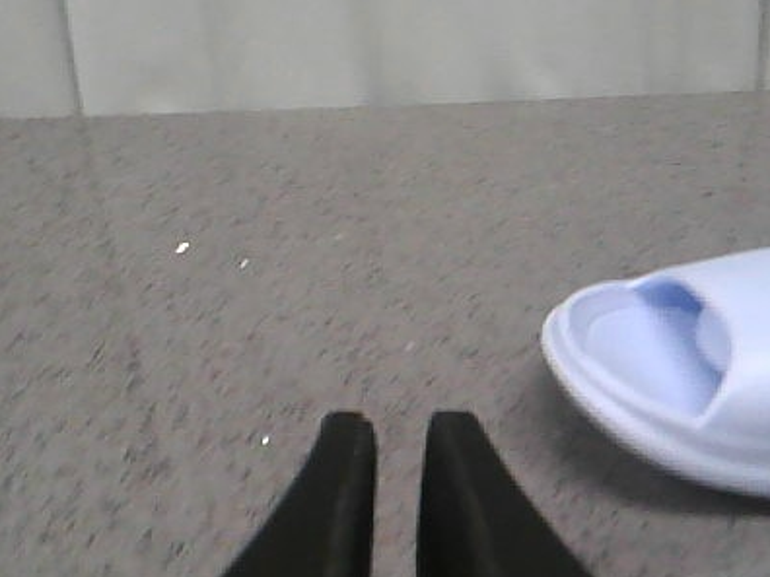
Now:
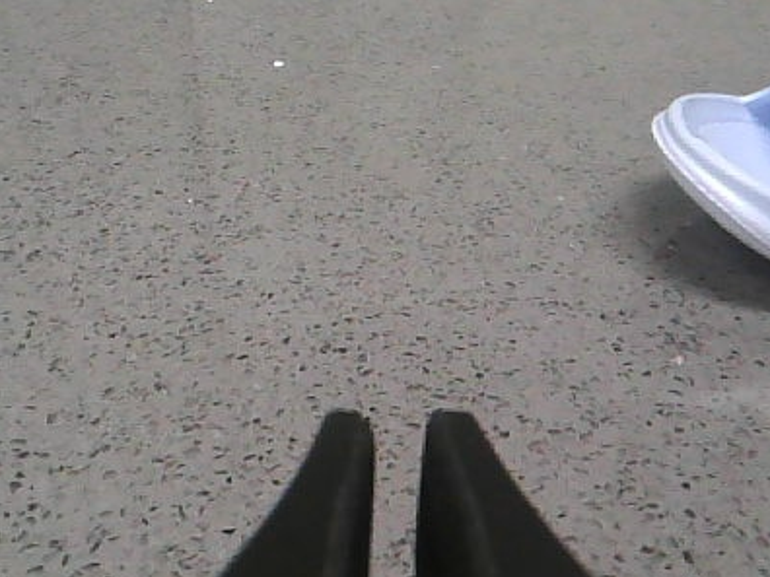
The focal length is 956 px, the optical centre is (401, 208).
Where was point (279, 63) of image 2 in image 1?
[182, 247]
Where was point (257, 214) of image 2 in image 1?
[165, 445]
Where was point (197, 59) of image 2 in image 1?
[98, 249]
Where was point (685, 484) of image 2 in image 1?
out of view
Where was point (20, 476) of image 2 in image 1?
out of view
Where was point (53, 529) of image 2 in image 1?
out of view
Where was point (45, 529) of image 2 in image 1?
out of view
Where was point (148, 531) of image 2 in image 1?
out of view
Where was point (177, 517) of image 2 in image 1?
out of view
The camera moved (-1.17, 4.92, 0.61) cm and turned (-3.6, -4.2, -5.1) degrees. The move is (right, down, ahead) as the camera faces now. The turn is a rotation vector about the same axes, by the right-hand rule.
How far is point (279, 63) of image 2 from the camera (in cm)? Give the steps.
Same point in image 1: (182, 247)
Lens distortion: small
With the camera's turn undone = (182, 247) rotated by (3.6, 4.2, 5.1) degrees = (255, 171)
Parallax in y = 171 − 63 = 108 px
Pixels from centre = 171 − 208 = -37 px
Depth = (focal length × move down − pixels from centre × move ahead) / parallax = (956 × 4.92 − (-37) × 0.61) / 108 = (4703.52 − (-22.57)) / 108 = 4726.09 / 108 = 43.8 cm
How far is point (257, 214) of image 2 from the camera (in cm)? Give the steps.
Same point in image 1: (165, 445)
Lens distortion: small
With the camera's turn undone = (165, 445) rotated by (3.6, 4.2, 5.1) degrees = (224, 361)
Parallax in y = 361 − 214 = 147 px
Pixels from centre = 361 − 208 = 153 px
Depth = (focal length × move down − pixels from centre × move ahead) / parallax = (956 × 4.92 − 153 × 0.61) / 147 = (4703.52 − 93.33) / 147 = 4610.19 / 147 = 31.4 cm
